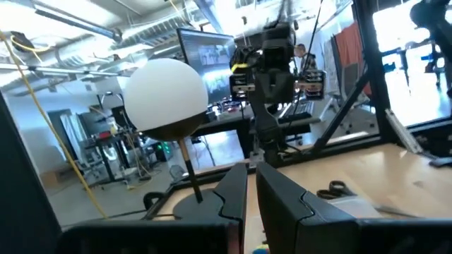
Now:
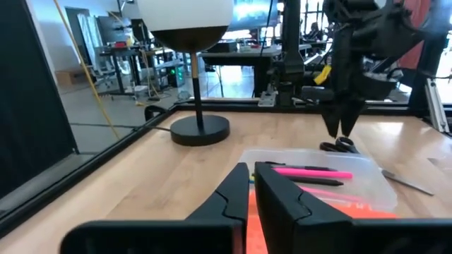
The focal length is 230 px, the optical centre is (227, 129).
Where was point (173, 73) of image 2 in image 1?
[160, 148]
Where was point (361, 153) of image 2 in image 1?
[355, 192]
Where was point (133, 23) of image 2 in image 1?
[114, 112]
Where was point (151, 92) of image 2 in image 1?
[141, 172]
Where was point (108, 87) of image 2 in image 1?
[97, 178]
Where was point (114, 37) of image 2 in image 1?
[97, 128]
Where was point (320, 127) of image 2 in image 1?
[311, 174]
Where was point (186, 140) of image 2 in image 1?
hidden
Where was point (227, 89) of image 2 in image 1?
[215, 151]
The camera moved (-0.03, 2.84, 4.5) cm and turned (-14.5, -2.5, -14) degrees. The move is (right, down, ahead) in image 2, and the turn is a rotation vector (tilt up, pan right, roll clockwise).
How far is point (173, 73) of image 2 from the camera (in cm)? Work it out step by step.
Same point in image 1: (160, 148)
Lens distortion: small
Corrected for the turn = (160, 148) rotated by (14.5, 2.5, 14) degrees = (174, 74)
Shift in x = 174 − 173 = 1 px, too small to triangulate
Depth ≈ 499.0 cm
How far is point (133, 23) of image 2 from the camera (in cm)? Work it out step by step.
Same point in image 1: (114, 112)
Lens distortion: small
Corrected for the turn = (114, 112) rotated by (14.5, 2.5, 14) degrees = (134, 25)
Shift in y = 25 − 23 = 2 px, too small to triangulate
Depth ≈ 442.8 cm
